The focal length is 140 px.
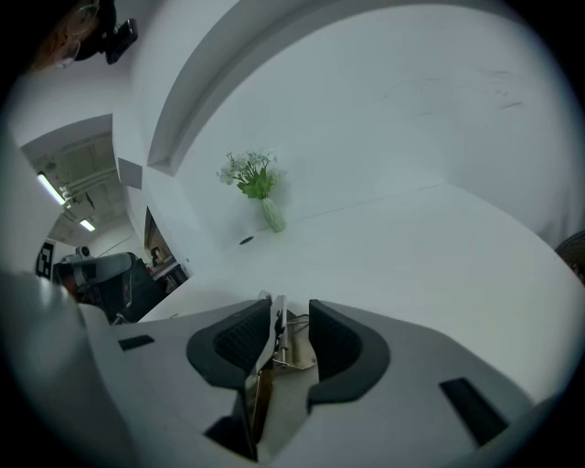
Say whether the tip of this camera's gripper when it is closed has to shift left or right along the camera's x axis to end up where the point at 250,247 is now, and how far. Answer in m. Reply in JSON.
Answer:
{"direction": "left", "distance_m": 0.142}

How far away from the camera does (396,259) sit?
169mm

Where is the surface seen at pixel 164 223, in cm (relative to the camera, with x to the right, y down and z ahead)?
(-92.2, -7.2, 78.2)

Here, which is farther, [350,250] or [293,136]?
[293,136]

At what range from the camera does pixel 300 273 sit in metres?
0.24

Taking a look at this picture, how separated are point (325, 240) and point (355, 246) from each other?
78 mm

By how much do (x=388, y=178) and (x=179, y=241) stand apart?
120.3 centimetres

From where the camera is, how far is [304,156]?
401 mm

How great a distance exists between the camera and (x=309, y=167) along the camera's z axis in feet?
1.35

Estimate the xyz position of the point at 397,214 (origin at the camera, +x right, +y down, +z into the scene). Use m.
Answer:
(0.238, -0.043, 0.266)

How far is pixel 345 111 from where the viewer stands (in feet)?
0.94

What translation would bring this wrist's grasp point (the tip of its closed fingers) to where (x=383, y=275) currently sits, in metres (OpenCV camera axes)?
(0.127, 0.002, 0.050)

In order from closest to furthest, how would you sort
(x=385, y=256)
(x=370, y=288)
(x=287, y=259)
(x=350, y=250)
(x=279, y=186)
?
(x=370, y=288) < (x=385, y=256) < (x=350, y=250) < (x=287, y=259) < (x=279, y=186)

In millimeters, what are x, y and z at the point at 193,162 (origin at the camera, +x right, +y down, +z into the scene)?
(-563, -408, 636)

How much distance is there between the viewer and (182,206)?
85.6 centimetres

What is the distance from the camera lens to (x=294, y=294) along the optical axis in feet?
0.65

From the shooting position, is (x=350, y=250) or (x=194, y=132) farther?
(x=194, y=132)

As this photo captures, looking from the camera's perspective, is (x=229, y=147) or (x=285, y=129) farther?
(x=229, y=147)

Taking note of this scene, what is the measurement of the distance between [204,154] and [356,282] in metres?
0.82

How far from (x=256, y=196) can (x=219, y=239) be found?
578 mm

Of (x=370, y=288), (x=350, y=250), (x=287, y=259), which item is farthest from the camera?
(x=287, y=259)

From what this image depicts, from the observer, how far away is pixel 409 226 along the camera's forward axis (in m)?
0.21

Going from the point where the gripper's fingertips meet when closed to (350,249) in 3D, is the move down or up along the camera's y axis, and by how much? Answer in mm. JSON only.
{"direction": "up", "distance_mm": 24}

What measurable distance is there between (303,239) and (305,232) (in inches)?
1.83

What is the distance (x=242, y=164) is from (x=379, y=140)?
1.238 feet

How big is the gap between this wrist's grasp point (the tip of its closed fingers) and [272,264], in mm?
206

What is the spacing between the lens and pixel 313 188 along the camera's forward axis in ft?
1.45
